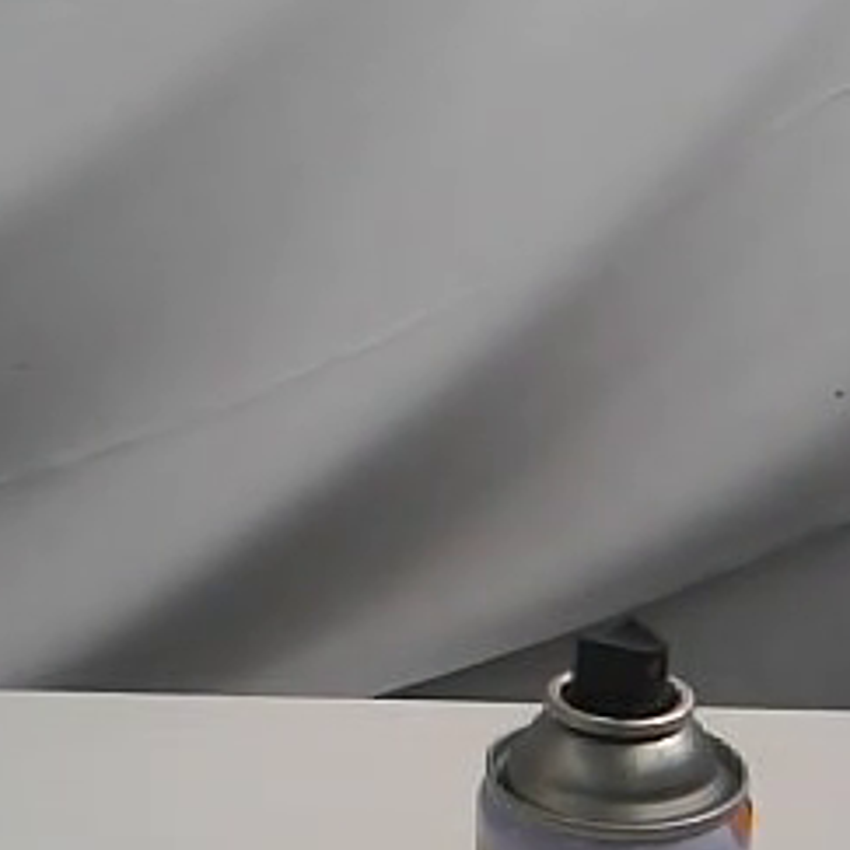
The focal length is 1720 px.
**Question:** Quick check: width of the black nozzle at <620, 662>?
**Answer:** 2.0 cm, roughly.

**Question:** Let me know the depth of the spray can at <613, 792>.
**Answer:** Somewhere near 34.9 cm.

